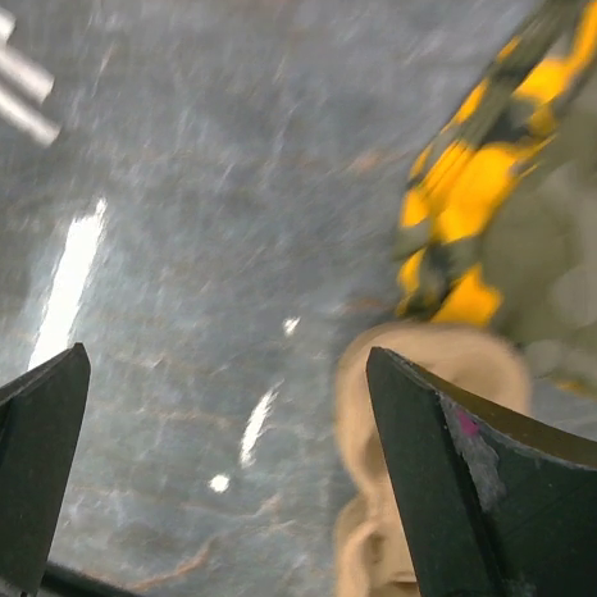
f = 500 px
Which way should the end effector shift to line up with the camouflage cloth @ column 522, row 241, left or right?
Right

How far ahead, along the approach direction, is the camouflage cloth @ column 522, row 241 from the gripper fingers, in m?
0.149 m

